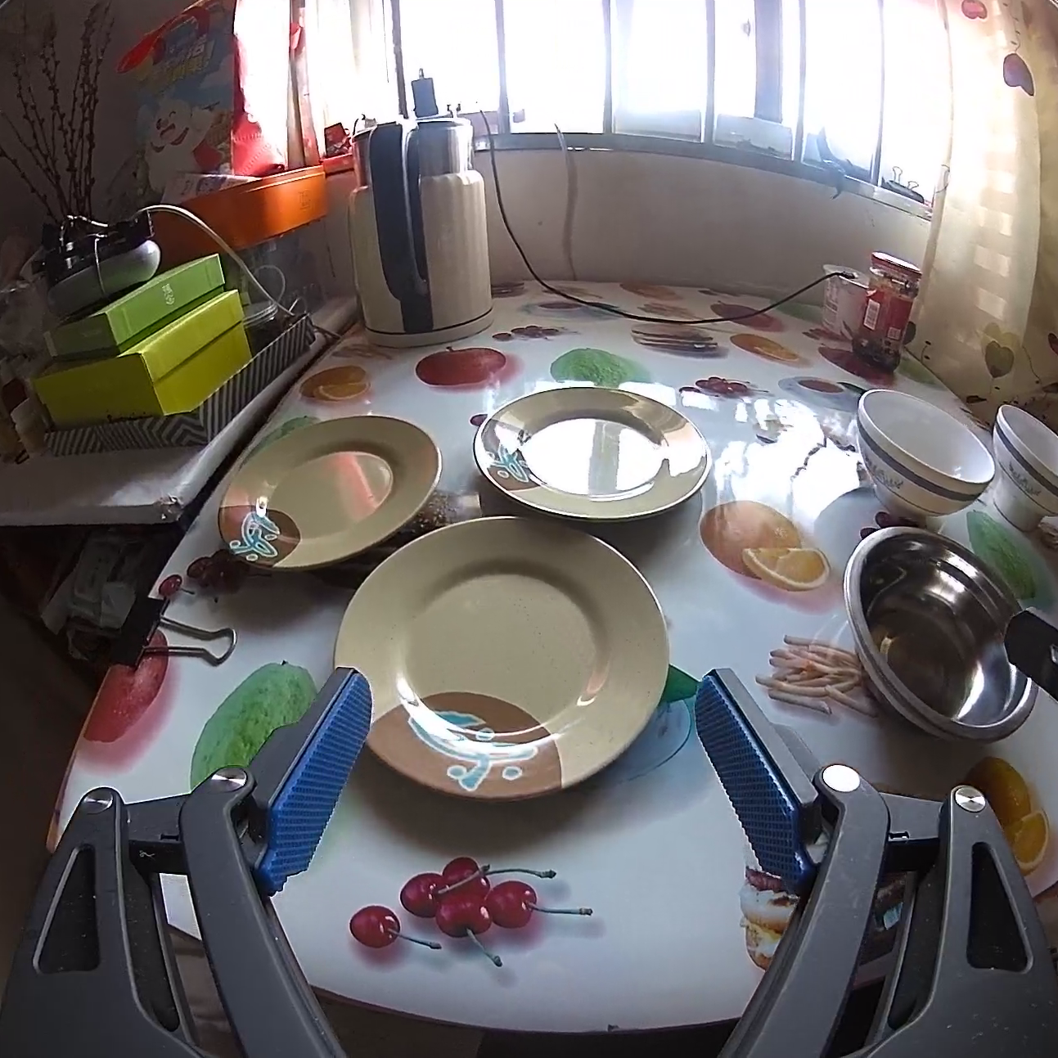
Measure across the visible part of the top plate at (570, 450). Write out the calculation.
True size ≈ 14.7 cm
Edge pixels: (475, 445), (710, 461)
Size in the image = √((710 - 475)² + (461 - 445)²) = 236 px
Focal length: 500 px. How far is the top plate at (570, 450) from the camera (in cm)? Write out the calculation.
Depth = focal length × true size / size in the image = 500 × 14.7 / 236 = 31.1 cm
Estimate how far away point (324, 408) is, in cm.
39.2
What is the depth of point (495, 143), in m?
0.518
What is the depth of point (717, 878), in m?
0.147
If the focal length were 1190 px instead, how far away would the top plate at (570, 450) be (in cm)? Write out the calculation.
Depth = focal length × true size / size in the image = 1190 × 14.7 / 236 = 74.1 cm
